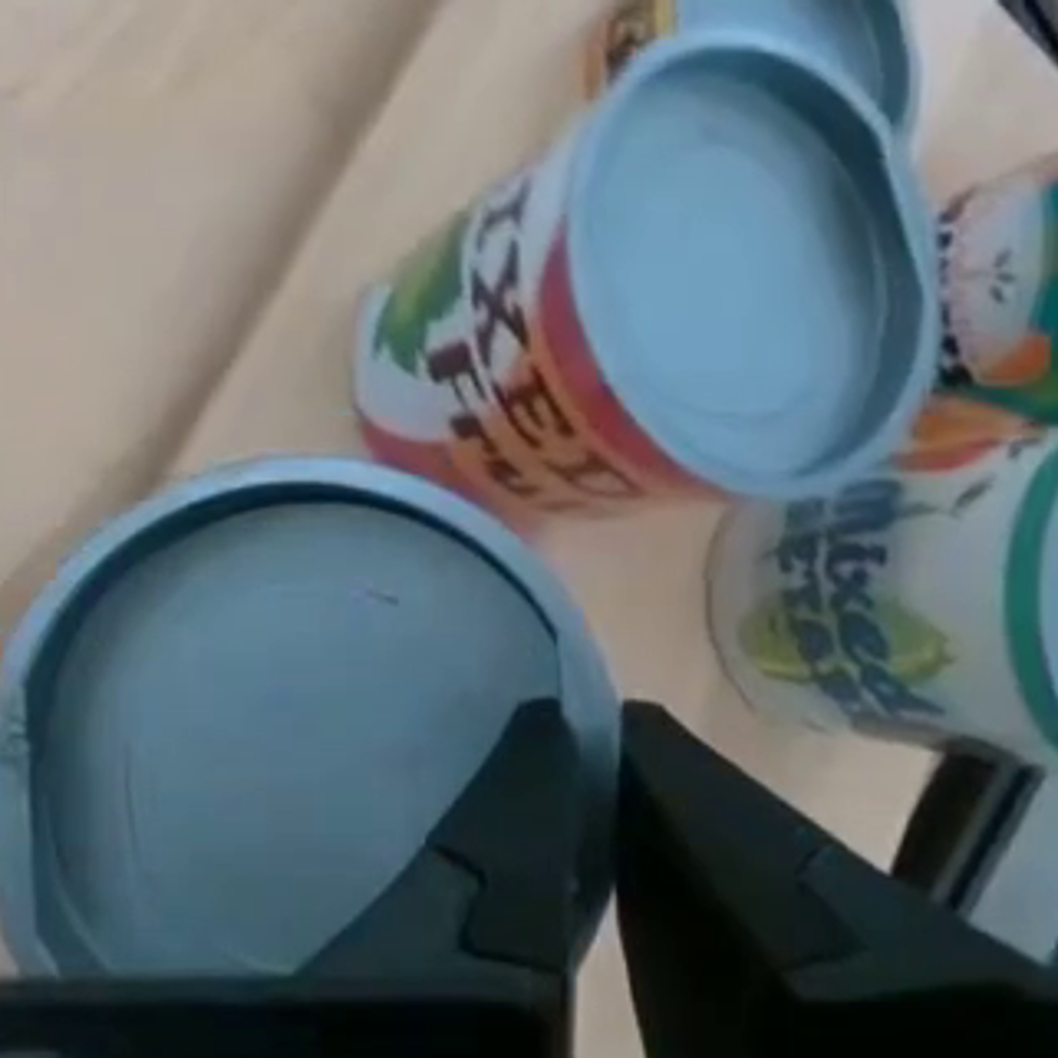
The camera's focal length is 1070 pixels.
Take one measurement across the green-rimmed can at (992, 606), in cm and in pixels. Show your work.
Actual size ≈ 5.2 cm
Endpoints: (970, 736), (1021, 444)
Size in pixels = sqrt((1021 - 970)^2 + (736 - 444)^2) = 296 px
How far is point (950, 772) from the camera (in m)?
0.327
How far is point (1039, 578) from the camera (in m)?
0.168
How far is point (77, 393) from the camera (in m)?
0.227
